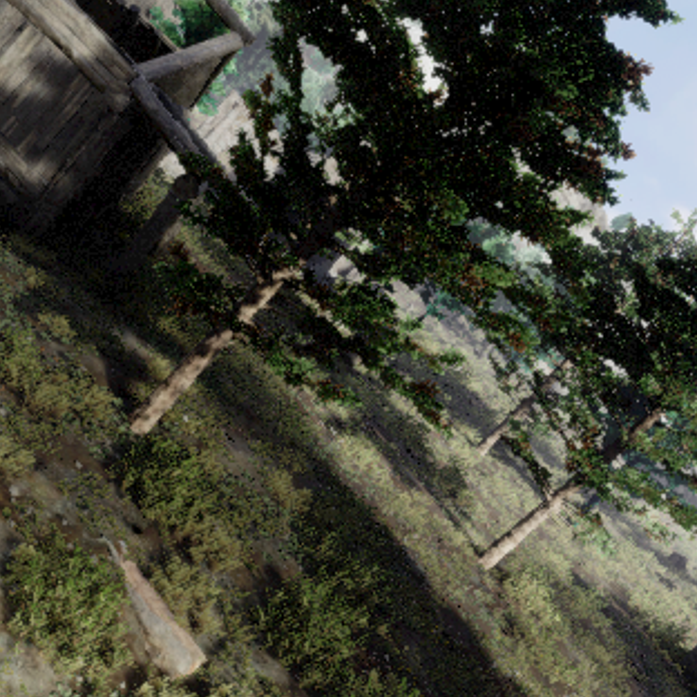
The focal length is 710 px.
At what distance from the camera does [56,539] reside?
313 inches

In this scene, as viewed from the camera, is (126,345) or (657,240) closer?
(126,345)

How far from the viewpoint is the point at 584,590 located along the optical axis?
22.3 metres

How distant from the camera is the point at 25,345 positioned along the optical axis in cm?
1095

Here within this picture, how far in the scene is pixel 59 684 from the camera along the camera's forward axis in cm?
682

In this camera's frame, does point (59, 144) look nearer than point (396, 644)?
No

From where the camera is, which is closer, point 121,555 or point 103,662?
point 103,662

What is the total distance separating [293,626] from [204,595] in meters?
1.33

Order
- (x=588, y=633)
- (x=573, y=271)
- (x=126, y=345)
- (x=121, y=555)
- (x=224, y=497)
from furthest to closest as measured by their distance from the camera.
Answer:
(x=588, y=633) > (x=126, y=345) > (x=224, y=497) > (x=573, y=271) > (x=121, y=555)

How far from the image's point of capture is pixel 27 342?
10.8m

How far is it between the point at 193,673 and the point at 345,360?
58.6 ft

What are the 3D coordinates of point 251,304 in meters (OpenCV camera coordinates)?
(-1.52, -0.73, 11.06)

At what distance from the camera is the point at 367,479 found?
56.0ft

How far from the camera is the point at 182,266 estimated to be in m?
10.2

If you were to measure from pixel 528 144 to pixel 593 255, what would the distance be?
15590mm

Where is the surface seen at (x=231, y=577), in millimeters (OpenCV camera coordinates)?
(-1610, 3037, 10068)

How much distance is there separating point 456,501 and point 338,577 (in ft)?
32.3

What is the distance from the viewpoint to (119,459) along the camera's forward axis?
1028 centimetres

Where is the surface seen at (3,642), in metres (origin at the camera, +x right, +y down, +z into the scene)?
(-3.09, 2.57, 6.63)

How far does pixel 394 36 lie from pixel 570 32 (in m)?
2.90

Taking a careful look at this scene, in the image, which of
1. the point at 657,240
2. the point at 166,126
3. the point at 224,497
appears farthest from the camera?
the point at 657,240

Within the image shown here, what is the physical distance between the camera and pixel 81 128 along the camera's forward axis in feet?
46.7

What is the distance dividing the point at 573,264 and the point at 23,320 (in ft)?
27.7
